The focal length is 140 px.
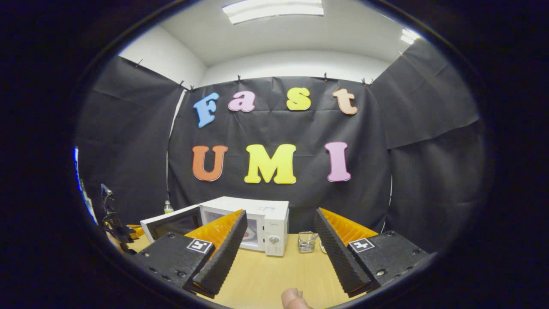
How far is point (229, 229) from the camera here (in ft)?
0.337

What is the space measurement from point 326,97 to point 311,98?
0.421 feet

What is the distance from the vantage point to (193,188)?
0.917 meters

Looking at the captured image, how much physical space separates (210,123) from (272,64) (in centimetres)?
134.7

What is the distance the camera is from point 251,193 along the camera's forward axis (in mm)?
889

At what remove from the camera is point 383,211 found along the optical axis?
0.738m

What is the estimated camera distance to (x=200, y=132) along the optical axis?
1.002 meters

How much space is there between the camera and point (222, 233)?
3.73 inches

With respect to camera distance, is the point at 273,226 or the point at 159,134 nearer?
the point at 273,226

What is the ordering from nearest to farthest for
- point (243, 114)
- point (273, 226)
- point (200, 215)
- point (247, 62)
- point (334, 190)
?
point (273, 226) → point (200, 215) → point (334, 190) → point (243, 114) → point (247, 62)

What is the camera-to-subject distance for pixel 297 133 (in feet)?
3.094

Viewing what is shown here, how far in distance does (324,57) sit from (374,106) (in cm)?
121.6

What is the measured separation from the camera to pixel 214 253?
6.5 cm

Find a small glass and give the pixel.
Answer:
(306, 241)

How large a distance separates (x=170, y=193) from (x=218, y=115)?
2.883 ft

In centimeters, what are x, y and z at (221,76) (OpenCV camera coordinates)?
(-81.0, -138.5, 160.4)

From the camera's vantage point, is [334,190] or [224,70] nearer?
[334,190]

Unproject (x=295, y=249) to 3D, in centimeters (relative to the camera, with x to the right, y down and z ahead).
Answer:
(10.0, 51.5, 53.5)
